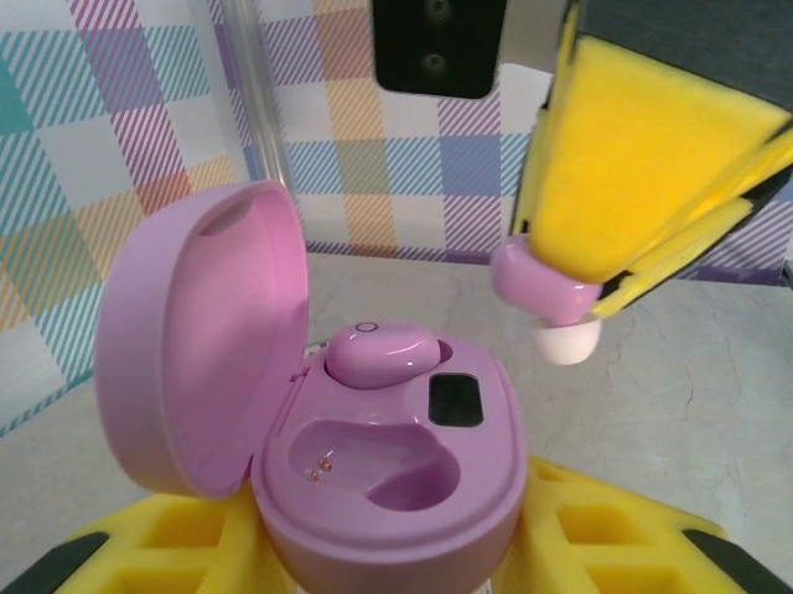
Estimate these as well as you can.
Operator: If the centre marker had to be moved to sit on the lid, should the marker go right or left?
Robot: left
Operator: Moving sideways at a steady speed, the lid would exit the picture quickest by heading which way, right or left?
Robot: left
